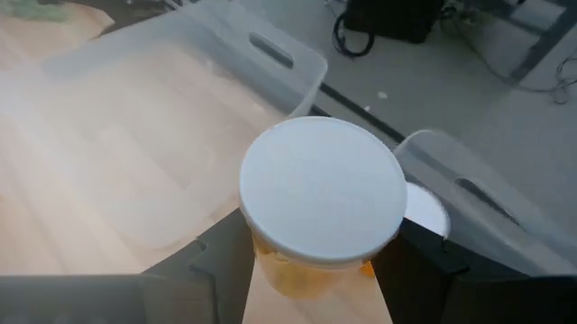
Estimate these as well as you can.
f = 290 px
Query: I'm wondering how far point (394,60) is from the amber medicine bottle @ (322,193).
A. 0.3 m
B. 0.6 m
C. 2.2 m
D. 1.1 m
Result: C
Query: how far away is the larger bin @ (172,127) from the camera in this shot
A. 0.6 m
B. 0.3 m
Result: B
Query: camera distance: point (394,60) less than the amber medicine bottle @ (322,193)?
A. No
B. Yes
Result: A
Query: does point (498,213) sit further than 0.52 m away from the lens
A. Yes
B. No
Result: B
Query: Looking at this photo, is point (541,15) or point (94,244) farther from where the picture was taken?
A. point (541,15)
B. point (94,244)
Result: A
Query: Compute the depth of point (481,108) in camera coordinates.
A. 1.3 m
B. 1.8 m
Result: B
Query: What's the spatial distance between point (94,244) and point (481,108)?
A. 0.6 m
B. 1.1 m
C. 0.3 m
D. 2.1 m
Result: D
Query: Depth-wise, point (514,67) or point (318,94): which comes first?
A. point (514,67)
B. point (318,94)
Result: B
